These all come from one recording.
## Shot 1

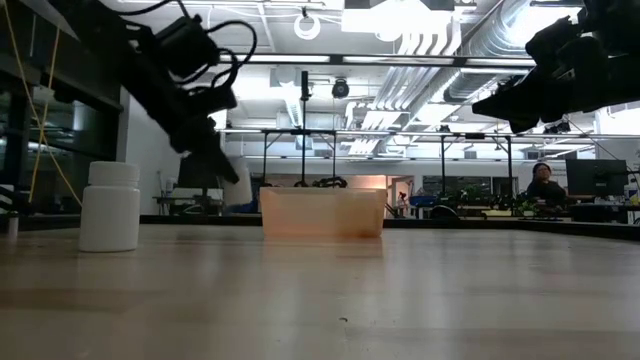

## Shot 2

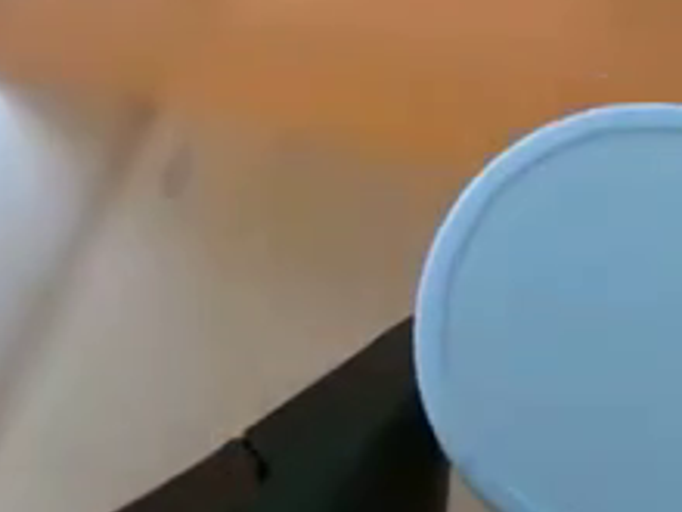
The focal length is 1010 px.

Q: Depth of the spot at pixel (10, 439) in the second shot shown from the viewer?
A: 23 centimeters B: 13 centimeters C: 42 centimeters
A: A
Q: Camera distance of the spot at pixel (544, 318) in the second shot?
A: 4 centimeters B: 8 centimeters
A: B
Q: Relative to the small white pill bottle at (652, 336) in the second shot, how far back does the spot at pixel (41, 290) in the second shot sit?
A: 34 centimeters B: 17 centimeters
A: B
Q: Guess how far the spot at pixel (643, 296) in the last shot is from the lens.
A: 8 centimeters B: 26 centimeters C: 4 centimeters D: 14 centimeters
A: A
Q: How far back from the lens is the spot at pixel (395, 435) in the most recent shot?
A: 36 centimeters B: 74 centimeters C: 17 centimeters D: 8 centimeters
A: D
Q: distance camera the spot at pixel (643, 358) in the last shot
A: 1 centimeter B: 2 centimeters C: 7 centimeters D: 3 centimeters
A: C
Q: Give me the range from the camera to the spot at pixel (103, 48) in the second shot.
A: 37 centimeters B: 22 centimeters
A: B
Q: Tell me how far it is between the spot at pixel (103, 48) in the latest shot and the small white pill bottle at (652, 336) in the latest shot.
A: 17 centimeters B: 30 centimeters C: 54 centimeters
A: A
